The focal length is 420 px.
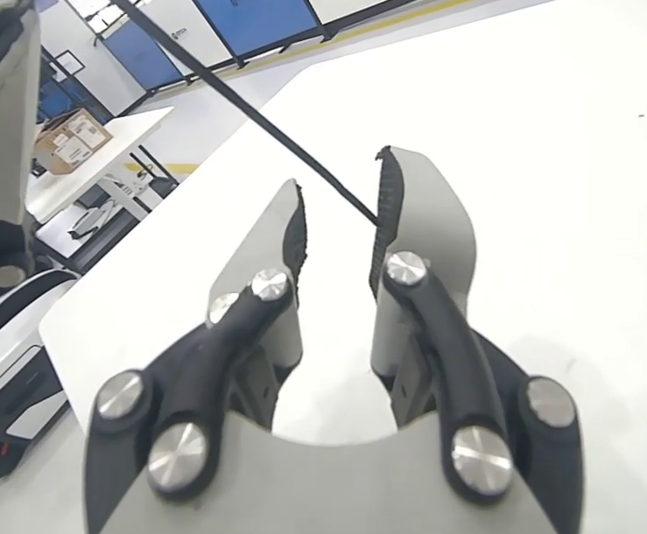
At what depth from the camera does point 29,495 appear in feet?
5.094

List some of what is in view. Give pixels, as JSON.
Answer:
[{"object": "black zip tie", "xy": [195, 70]}]

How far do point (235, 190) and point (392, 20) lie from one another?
7.433 ft

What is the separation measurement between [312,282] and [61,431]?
1.784 m

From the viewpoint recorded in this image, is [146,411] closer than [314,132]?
Yes

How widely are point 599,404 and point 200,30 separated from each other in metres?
3.966

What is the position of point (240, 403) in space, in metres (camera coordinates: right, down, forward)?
(-0.015, 0.024, 0.080)

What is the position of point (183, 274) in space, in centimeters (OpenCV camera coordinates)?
(-13.9, 0.3, 41.9)

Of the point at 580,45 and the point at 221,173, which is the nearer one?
the point at 580,45

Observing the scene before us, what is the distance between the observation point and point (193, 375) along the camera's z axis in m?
0.075

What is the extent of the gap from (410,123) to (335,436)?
27.7cm

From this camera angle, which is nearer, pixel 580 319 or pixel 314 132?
pixel 580 319

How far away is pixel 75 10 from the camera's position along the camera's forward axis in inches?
139.41

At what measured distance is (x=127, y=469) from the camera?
70mm

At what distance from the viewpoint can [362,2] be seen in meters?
2.301

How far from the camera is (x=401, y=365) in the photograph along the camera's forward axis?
8.7 centimetres

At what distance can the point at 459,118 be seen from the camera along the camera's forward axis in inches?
12.93

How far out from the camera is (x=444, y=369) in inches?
2.90
